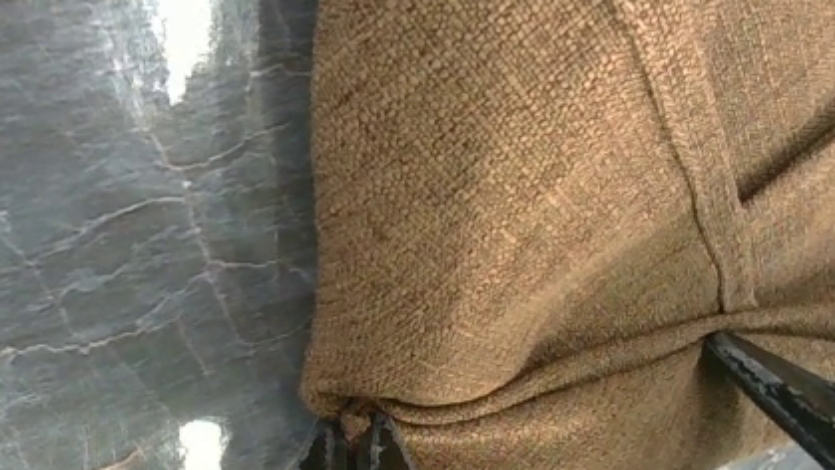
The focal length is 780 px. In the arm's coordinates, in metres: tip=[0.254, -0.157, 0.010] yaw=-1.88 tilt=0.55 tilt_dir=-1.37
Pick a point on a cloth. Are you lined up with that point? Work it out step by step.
Cloth: at (642, 104)
Going straight down, the gripper lands at: (346, 421)
Gap right in the image ≈ 0.057 m
Gap up in the image ≈ 0.055 m
Image right, in the arm's axes = (cos(yaw), sin(yaw)) = (cos(-1.88), sin(-1.88)) = (-0.304, -0.953)
Image up, in the arm's axes = (-sin(yaw), cos(yaw)) = (0.953, -0.304)
Move = gap right × image right + gap up × image up = 0.057 × (-0.304, -0.953) + 0.055 × (0.953, -0.304) = (0.035, -0.071) m
Goal = tip + move = (0.254, -0.157) + (0.035, -0.071) = (0.289, -0.228) m
Distance to move = √(0.035² + (-0.071)²) = 0.079 m
Lined up (within 0.02 m)? 0.079 ≥ 0.02, so no
